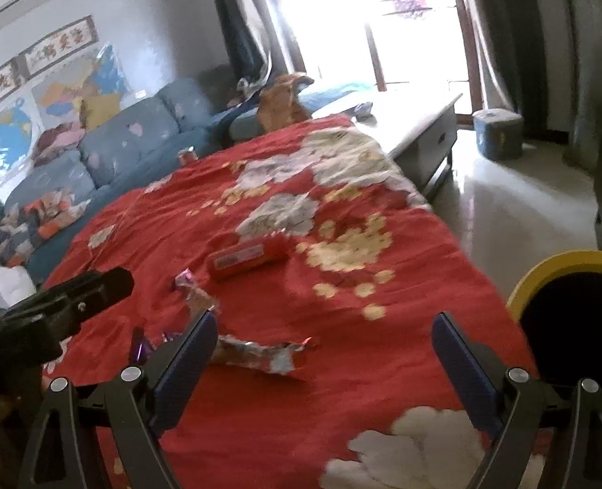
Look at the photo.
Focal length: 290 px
Depth of point x=531, y=102 from the viewer? No need to be exact.
Answer: approx. 1.17 m
Checking: how far is point x=474, y=321 from my camera right now? No need to be exact.
Answer: approx. 0.17 m
Depth to point x=382, y=12, please. No need to be exact.
Answer: approx. 1.66 m
How much distance lies between point x=531, y=102 and point x=474, y=321, point to point? No need to be exact.
Answer: approx. 1.85 m
distance camera point x=228, y=64
No need to be exact.
Answer: approx. 2.53 m
Given point x=172, y=127 and point x=261, y=94, return the one farther from the camera.
Answer: point x=172, y=127
Next, the distance between point x=172, y=127 and point x=228, y=64. No need to be exact.
Answer: approx. 0.90 m
